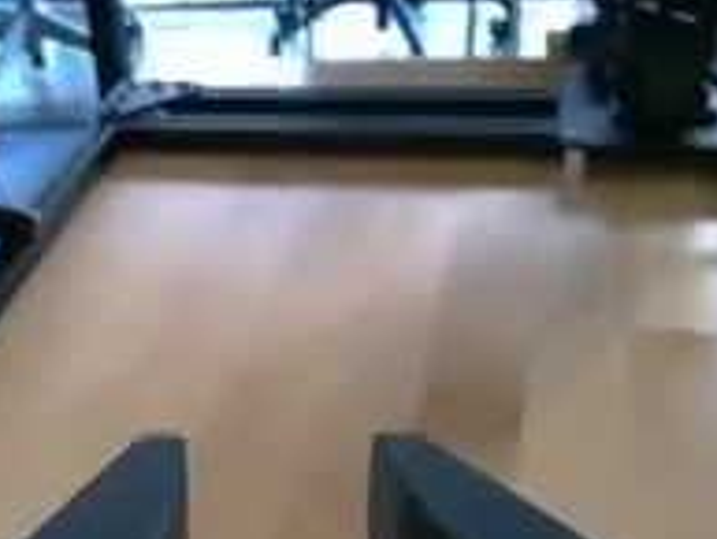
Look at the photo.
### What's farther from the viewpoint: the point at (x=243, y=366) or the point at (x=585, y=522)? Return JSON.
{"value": "point at (x=243, y=366)"}

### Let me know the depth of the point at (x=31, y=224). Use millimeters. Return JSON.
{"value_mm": 702}

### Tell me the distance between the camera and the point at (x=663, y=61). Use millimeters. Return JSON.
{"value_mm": 760}

